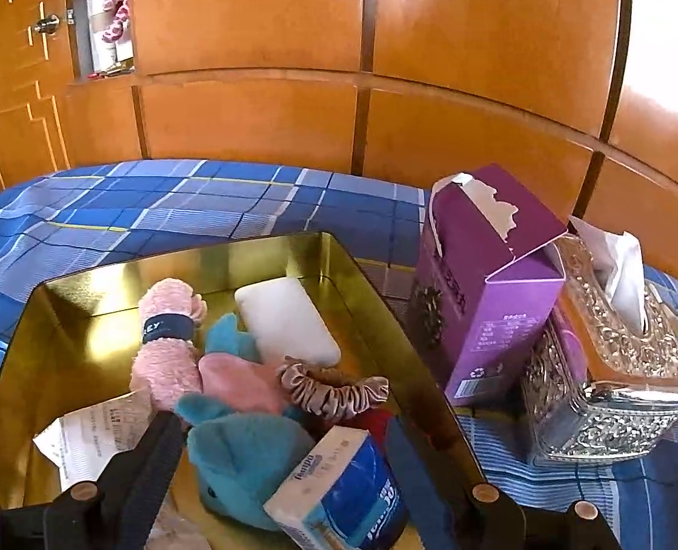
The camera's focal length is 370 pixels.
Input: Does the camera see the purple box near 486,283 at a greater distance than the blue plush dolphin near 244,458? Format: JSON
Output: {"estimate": true}
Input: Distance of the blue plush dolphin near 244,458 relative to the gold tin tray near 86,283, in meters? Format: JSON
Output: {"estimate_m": 0.226}
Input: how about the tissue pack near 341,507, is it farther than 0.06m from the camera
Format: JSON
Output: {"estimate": true}
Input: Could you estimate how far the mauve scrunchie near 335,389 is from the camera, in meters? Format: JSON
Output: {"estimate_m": 0.194}
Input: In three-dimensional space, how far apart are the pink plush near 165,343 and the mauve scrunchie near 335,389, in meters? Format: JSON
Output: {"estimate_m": 0.114}
